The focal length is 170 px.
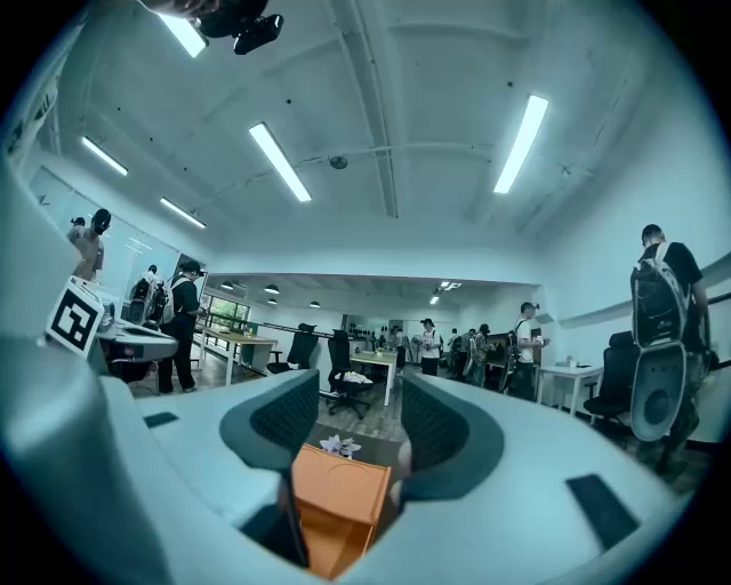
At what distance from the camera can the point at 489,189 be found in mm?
2205

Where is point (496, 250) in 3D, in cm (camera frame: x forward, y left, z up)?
(262.8, -236.3, 70.8)

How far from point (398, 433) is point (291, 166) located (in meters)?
3.370

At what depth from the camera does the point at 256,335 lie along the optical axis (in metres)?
3.020

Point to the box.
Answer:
[337,505]

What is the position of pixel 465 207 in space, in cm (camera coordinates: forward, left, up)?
(274.4, -185.6, 152.7)

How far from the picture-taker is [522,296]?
3.086 meters

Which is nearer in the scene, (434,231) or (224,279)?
(434,231)

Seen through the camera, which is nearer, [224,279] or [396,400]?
[396,400]

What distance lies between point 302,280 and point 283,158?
4.151 m

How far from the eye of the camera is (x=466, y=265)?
2696 mm

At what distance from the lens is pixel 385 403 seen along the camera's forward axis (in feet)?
8.152

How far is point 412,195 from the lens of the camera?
2.765m

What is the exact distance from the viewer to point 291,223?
3.823 m

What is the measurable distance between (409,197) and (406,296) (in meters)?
3.021

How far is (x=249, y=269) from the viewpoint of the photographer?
379.2 centimetres

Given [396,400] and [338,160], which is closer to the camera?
[338,160]

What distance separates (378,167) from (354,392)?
3.315m
